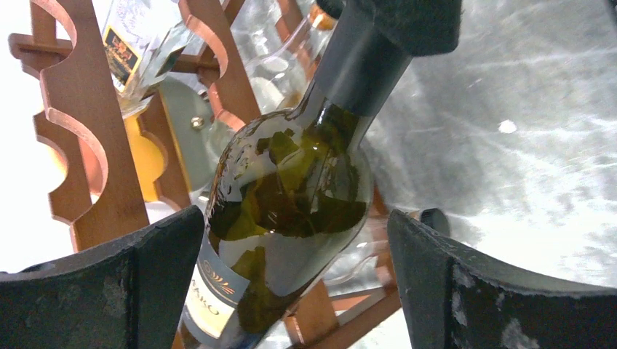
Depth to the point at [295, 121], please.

4.7 inches

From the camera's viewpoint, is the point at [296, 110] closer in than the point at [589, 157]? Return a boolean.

True

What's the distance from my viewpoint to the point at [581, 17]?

7.8 inches

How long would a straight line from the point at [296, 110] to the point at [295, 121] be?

0.2 inches

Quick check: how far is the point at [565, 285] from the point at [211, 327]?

7.0 inches

